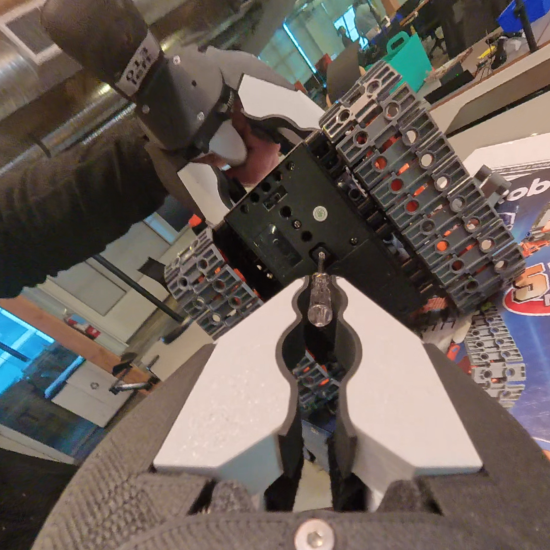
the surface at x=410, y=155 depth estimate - 147 mm
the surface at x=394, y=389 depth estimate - 74 mm
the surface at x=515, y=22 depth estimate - 1643 mm
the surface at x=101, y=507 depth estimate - 57 mm
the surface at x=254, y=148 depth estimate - 303 mm
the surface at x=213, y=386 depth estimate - 80 mm
